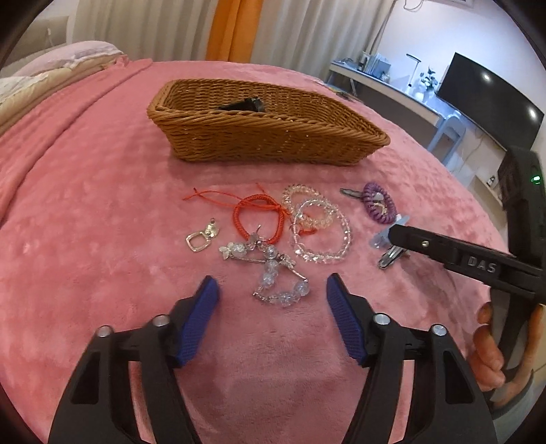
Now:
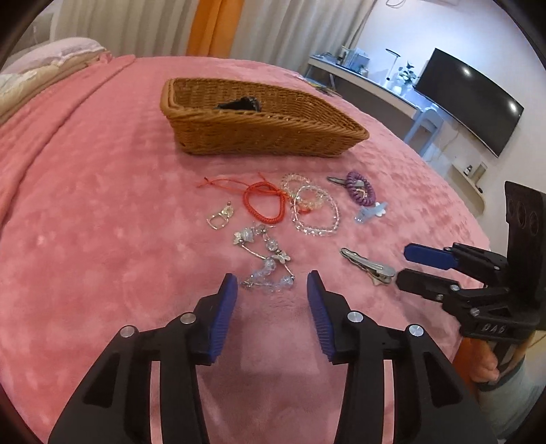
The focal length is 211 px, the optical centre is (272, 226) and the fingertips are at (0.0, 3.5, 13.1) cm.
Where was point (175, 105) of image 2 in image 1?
[162, 107]
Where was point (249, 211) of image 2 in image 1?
[238, 231]
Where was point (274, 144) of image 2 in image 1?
[279, 150]
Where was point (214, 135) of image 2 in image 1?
[206, 140]
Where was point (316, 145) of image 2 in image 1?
[329, 151]
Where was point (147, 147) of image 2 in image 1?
[140, 154]
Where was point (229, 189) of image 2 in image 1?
[218, 203]
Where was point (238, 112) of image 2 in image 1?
[232, 112]
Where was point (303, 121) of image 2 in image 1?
[311, 122]
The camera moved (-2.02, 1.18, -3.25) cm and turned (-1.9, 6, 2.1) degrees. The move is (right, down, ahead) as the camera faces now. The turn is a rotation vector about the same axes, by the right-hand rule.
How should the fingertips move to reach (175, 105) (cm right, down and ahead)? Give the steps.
Same point in image 1: (162, 107)
Lens distortion: too large to triangulate
Depth by eye ≈ 15.9 cm
Right of the camera ≈ -9.1 cm
Down from the camera ≈ -11.4 cm
Offset = (right, down, depth) - fingertips = (-9.1, -11.4, 15.9) - (0.0, 3.5, 13.1) = (-9.1, -14.9, 2.8) cm
Between the fingers? no
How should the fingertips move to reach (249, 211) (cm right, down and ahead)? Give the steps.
Same point in image 1: (238, 231)
Lens distortion: small
Without the rotation = (238, 231) rotated by (1.9, -6, -2.1) degrees = (215, 226)
Parallax in x = 215 - 249 = -34 px
Pixels from centre = 215 - 272 = -57 px
Depth = (focal length · move right - pixels from centre · move ahead) / parallax = (211 · (-2.02) - (-57) · (-3.25)) / (-34) = (-426.22 - 185.25) / (-34) = -611.47 / (-34) = 18.0 cm
Right of the camera = (x - centre x) · depth / focal length = (249 - 272) · 18.0 / 211 = -2.0 cm
Down from the camera = (y - centre y) · depth / focal length = (211 - 226) · 18.0 / 211 = -1.3 cm
Offset = (right, down, depth) - fingertips = (-2.0, -1.3, 18.0) - (0.0, 3.5, 13.1) = (-2.0, -4.8, 4.9) cm
Between the fingers? no
